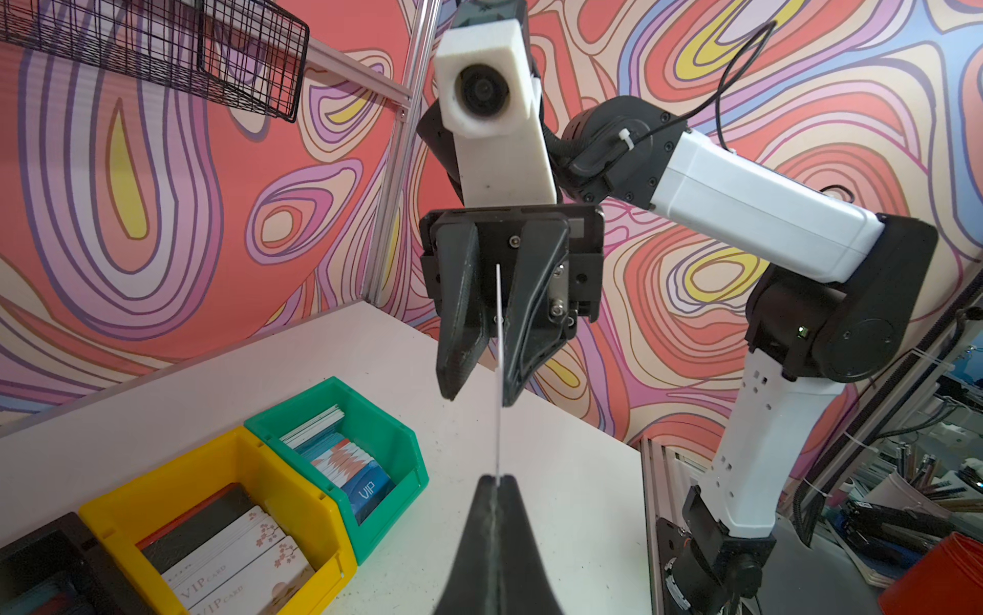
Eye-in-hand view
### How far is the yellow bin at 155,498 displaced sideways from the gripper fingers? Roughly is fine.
Left 0.30 m.

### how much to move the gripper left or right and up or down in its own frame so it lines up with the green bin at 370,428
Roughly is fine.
Left 0.16 m, down 0.26 m.

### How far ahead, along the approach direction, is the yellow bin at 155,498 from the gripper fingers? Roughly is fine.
0.14 m.

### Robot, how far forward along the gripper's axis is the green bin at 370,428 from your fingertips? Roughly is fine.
0.27 m.

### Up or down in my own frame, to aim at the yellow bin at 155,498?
Down.

